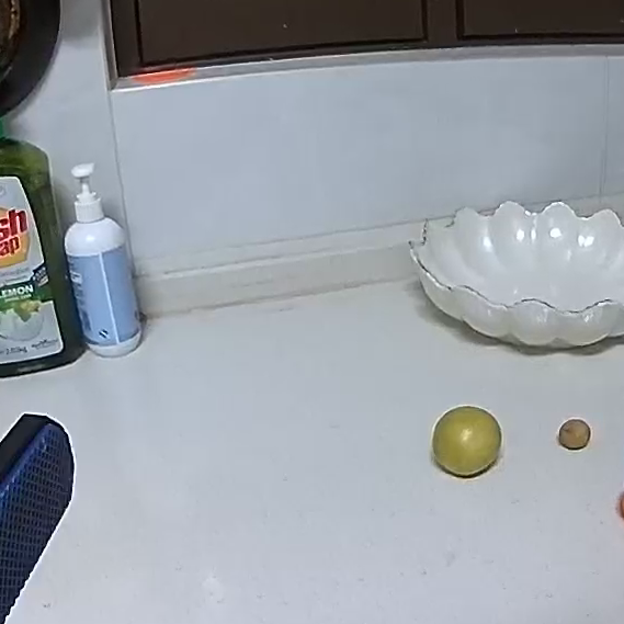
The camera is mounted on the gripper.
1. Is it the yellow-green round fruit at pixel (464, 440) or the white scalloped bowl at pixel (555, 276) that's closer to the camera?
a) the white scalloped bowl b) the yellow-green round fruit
b
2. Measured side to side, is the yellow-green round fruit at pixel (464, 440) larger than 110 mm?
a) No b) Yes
a
